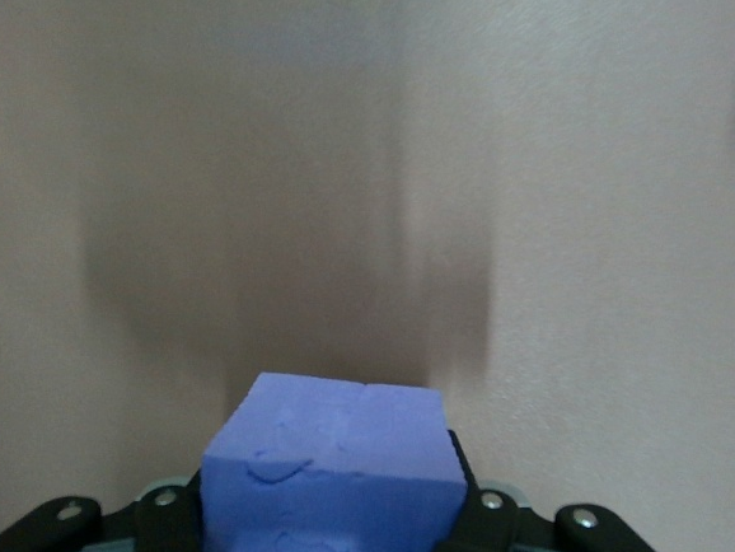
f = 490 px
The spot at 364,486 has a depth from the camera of 0.111 metres.
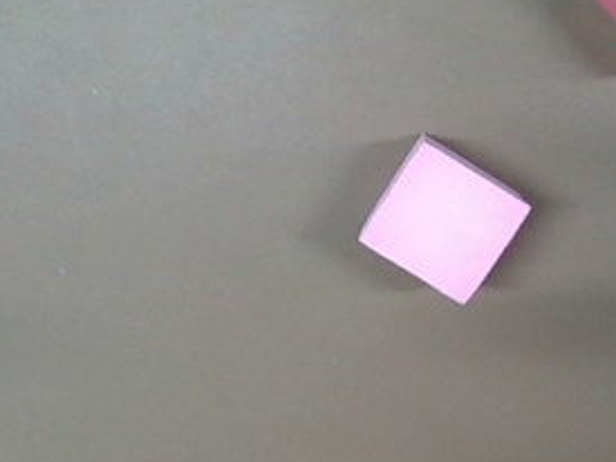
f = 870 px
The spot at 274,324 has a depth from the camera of 0.514 metres.
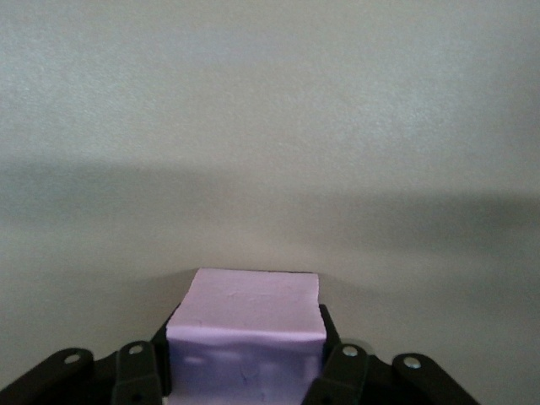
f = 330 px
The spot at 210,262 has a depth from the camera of 0.174 metres.
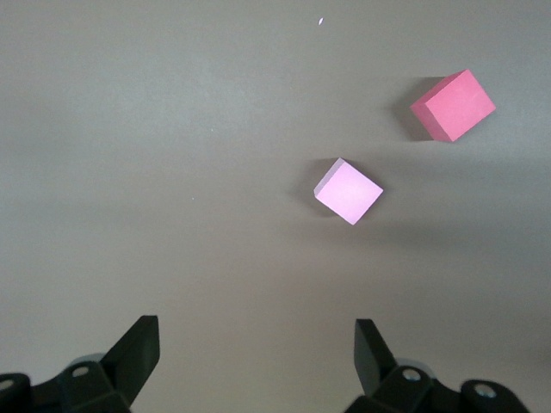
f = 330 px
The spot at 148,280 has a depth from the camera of 0.552 metres.
